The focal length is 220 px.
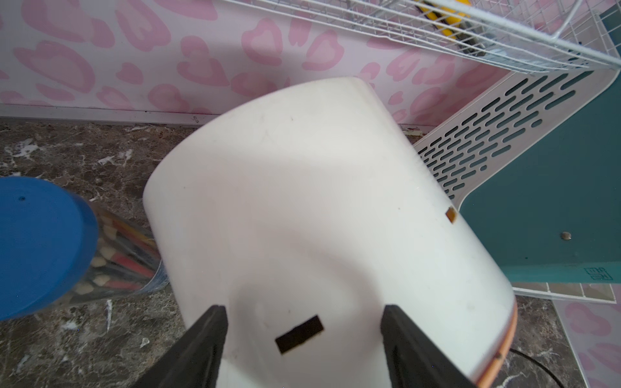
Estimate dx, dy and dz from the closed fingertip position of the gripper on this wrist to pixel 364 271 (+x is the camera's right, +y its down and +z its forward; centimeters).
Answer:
(2.8, -1.6, 0.7)

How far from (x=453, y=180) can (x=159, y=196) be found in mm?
404

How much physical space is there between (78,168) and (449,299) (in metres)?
0.436

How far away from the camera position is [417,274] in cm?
10.6

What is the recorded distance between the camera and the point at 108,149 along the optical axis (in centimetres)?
31.6

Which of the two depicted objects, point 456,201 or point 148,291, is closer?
point 148,291

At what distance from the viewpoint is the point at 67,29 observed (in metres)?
0.230

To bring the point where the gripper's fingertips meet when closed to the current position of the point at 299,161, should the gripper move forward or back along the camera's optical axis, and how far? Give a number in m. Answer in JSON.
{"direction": "forward", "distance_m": 0.020}

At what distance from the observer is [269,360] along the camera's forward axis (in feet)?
0.309

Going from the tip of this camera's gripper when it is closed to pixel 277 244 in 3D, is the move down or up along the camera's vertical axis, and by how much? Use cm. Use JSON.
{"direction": "up", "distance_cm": 2.8}

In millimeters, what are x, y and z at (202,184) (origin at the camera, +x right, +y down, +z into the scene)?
(-54, -4, 116)

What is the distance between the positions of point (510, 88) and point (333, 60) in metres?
0.242

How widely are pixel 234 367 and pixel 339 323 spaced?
0.166 feet

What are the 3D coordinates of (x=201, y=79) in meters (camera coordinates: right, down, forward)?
(-0.144, -0.152, 0.308)

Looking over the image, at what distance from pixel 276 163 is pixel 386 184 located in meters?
0.061

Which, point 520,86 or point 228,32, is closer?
point 228,32

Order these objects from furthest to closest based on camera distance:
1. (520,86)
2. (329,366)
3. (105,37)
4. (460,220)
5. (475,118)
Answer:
(475,118), (520,86), (105,37), (460,220), (329,366)

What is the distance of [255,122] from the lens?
118 millimetres

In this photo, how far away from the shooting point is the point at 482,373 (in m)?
0.097

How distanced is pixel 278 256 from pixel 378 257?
0.157ft

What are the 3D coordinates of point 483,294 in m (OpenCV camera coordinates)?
(0.095, 0.050, 0.114)

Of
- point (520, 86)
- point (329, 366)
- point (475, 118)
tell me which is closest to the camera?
point (329, 366)

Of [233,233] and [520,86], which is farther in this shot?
[520,86]

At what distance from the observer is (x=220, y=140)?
4.61 inches

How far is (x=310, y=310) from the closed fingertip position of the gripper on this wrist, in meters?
0.004

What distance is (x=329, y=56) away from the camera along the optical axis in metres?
0.308

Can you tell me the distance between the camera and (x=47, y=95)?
29.4 cm
